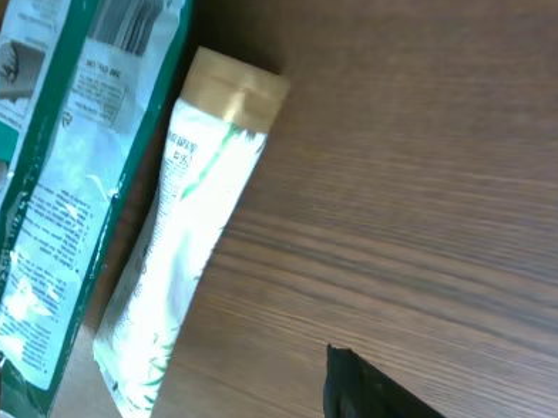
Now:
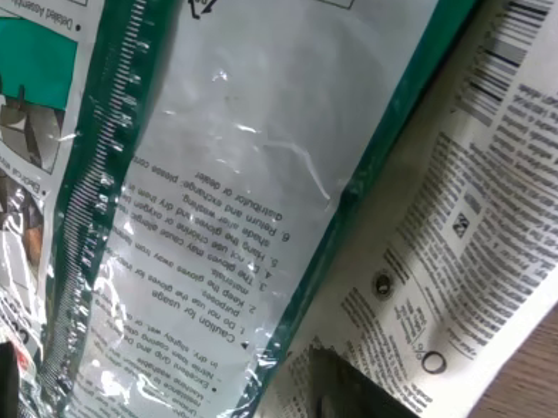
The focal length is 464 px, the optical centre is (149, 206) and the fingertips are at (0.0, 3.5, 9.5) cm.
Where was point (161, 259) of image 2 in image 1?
[44, 230]
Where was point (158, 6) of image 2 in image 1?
[51, 120]
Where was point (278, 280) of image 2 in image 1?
[89, 236]
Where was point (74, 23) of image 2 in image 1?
[18, 124]
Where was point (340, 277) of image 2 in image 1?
[114, 243]
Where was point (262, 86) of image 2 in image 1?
[84, 153]
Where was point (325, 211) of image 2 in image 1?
[105, 204]
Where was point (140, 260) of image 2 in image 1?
[35, 232]
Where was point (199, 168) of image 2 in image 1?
[62, 187]
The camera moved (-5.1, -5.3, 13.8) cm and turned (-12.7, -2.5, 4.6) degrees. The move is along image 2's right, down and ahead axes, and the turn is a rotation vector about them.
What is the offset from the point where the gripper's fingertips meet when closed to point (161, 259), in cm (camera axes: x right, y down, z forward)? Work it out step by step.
Match in image 1: (44, 230)
Lens distortion: small
Without the rotation = (44, 230) rotated by (12.7, 2.5, -4.6) degrees = (62, 134)
Disparity in y = 134 - 259 = -125 px
Pixels from centre = 134 - 206 = -72 px
Depth = (focal length · move down - pixels from centre · move ahead) / disparity = (464 · (-5.3) - (-72) · 13.8) / (-125) = (-2459.2 - (-993.6)) / (-125) = -1465.6 / (-125) = 11.7 cm
Right of the camera = (x - centre x) · depth / focal length = (161 - 149) · 11.7 / 464 = 0.3 cm
Down from the camera = (y - centre y) · depth / focal length = (259 - 206) · 11.7 / 464 = 1.3 cm
From the fingertips = (right, down, depth) - fingertips = (0.3, 1.3, 11.7) - (0.0, 3.5, 9.5) = (0.3, -2.2, 2.2) cm
Is that point where the fingertips would close? no
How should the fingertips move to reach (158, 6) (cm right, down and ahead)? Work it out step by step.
Match in image 1: (51, 120)
Lens distortion: small
Without the rotation = (51, 120) rotated by (12.7, 2.5, -4.6) degrees = (55, 17)
Disparity in x = 55 - 158 = -103 px
Pixels from centre = 55 - 149 = -94 px
Depth = (focal length · move right - pixels from centre · move ahead) / disparity = (464 · (-5.1) - (-94) · 13.8) / (-103) = (-2366.4 - (-1297.2)) / (-103) = -1069.2 / (-103) = 10.4 cm
Right of the camera = (x - centre x) · depth / focal length = (158 - 149) · 10.4 / 464 = 0.2 cm
Down from the camera = (y - centre y) · depth / focal length = (6 - 206) · 10.4 / 464 = -4.5 cm
From the fingertips = (right, down, depth) - fingertips = (0.2, -4.5, 10.4) - (0.0, 3.5, 9.5) = (0.2, -8.0, 0.9) cm
Is that point where the fingertips would close? no
